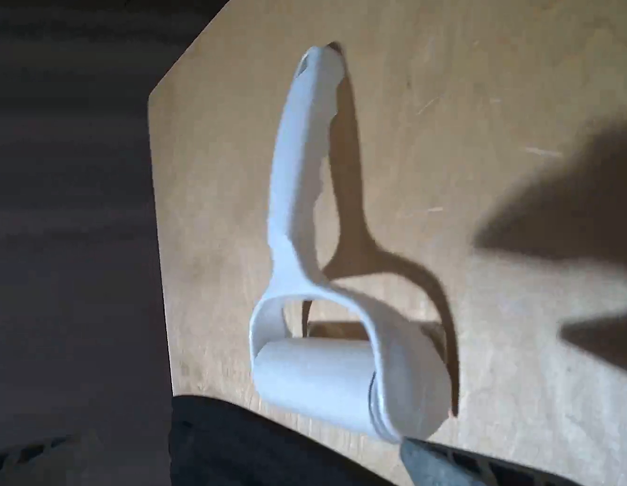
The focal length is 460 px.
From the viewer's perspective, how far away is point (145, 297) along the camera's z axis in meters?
1.123

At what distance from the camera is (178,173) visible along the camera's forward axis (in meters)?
0.460

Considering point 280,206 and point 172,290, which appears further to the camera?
point 172,290

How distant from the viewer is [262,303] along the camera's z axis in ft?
0.789

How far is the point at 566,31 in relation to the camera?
15.1 centimetres

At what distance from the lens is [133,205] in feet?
3.599

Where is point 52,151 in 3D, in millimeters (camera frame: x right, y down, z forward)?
(-584, -222, 985)

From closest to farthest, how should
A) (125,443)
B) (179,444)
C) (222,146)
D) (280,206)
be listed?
(280,206) → (222,146) → (179,444) → (125,443)

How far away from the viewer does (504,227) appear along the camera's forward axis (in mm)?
175

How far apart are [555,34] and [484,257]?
0.081m

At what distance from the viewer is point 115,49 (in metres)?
1.049

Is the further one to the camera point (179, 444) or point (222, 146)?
point (179, 444)

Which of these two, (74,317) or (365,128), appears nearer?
(365,128)

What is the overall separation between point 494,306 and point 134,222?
1.056 m

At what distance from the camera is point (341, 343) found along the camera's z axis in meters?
0.215

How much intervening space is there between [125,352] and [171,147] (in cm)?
82.7

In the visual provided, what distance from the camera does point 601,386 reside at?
144mm

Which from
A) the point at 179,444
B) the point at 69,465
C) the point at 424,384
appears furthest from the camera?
the point at 179,444

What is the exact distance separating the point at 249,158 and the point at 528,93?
210 mm

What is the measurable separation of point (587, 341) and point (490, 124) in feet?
0.276

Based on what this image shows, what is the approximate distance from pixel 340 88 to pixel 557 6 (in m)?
0.117

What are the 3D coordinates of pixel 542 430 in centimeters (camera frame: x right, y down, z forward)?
(8.4, 6.6, 16.1)

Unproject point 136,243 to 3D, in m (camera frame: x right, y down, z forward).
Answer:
(-0.435, -0.009, 1.107)
